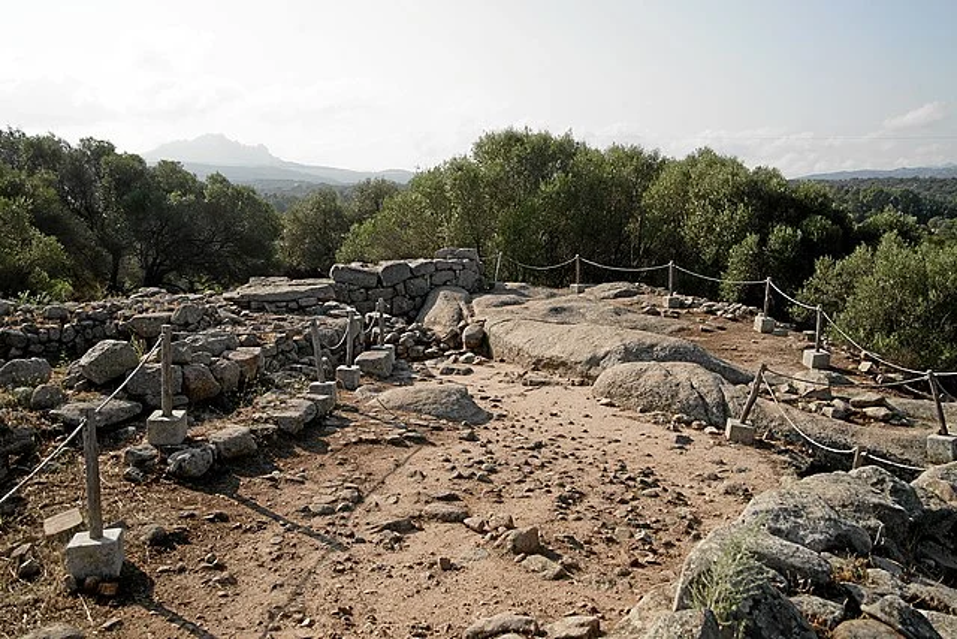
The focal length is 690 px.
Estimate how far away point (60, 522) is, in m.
5.484
